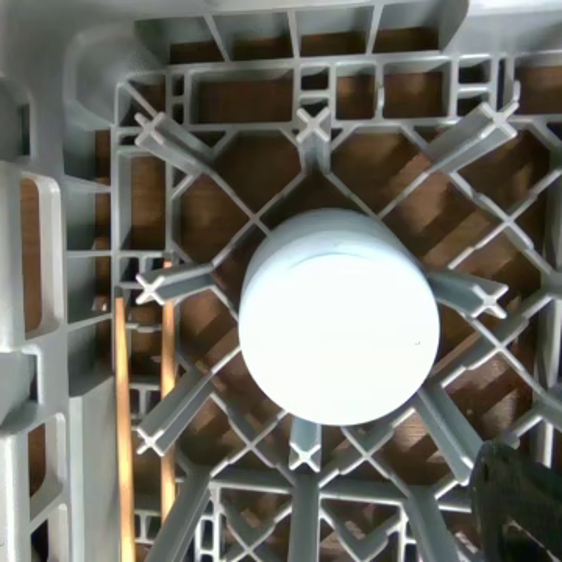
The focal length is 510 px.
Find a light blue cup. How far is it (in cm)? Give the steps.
Position in the image: (337, 317)
Edge pixels: (263, 391), (405, 250)
Size in the image = sqrt((405 - 263)**2 + (391 - 250)**2) = 200 px
True size ~ 5.8 cm
Depth = focal length * true size / size in the image = 510 * 5.8 / 200 = 14.8 cm
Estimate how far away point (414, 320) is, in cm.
14.0
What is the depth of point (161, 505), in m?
0.253
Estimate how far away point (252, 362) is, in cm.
15.3
